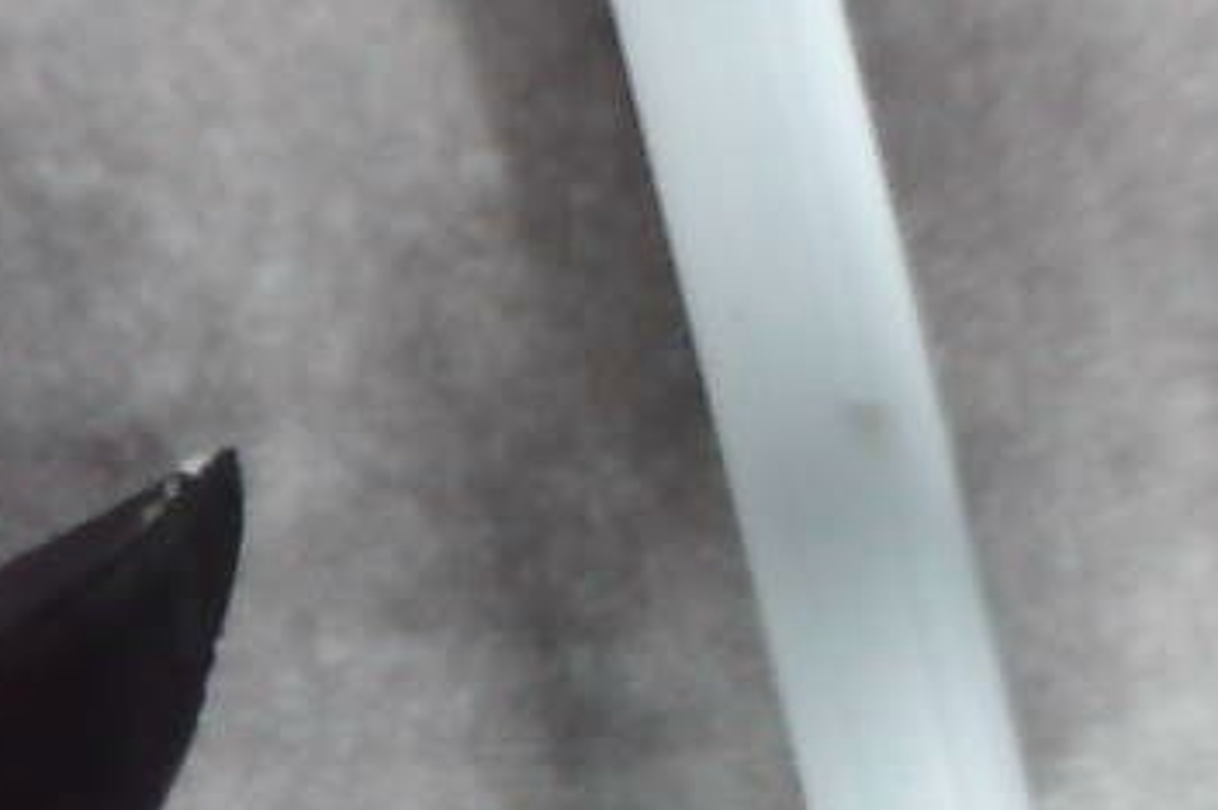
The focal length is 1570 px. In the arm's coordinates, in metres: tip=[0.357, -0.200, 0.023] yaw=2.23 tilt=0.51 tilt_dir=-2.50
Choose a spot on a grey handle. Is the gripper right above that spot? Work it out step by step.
Grey handle: pixel (769, 223)
Going straight down, the gripper lands at: (775, 503)
Gap right in the image ≈ 0.000 m
Gap up in the image ≈ 0.024 m
Image right, in the arm's axes = (cos(yaw), sin(yaw)) = (cos(2.23), sin(2.23)) = (-0.612, 0.790)
Image up, in the arm's axes = (-sin(yaw), cos(yaw)) = (-0.790, -0.612)
Move = gap right × image right + gap up × image up = 0.000 × (-0.612, 0.790) + 0.024 × (-0.790, -0.612) = (-0.019, -0.015) m
Target = tip + move = (0.357, -0.200) + (-0.019, -0.015) = (0.338, -0.215) m
Distance to move = √((-0.019)² + (-0.015)²) = 0.024 m
Lined up (within 0.02 m)? 0.024 ≥ 0.02, so no
